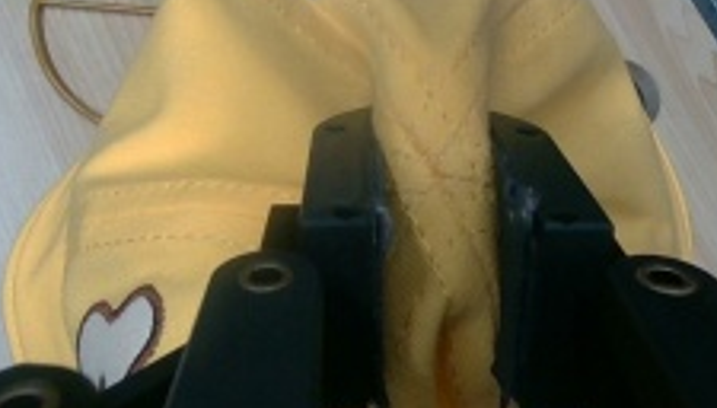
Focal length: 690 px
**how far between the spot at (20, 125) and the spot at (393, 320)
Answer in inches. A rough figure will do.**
14

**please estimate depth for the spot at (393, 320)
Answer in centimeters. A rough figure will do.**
9

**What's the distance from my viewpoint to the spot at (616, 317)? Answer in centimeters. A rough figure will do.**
7

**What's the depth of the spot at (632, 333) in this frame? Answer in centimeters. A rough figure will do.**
7

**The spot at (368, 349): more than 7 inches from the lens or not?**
Nope

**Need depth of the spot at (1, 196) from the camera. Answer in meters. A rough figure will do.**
0.37

